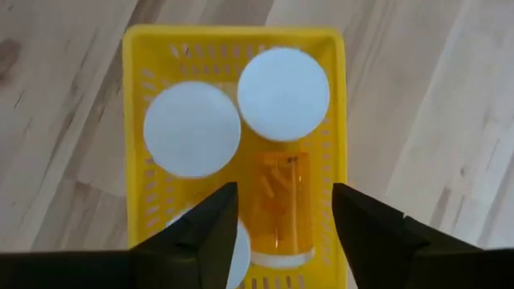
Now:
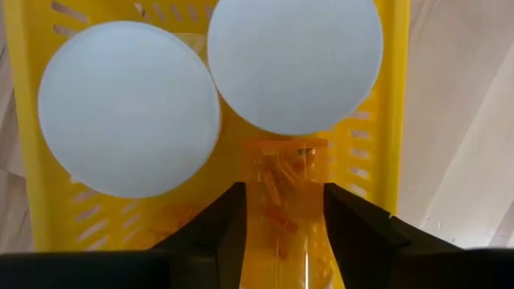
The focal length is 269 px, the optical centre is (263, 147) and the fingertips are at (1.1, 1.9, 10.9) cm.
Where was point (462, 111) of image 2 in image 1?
[397, 134]
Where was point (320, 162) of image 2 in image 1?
[303, 168]
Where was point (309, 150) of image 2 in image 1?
[296, 159]
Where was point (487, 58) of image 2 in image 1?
[410, 99]
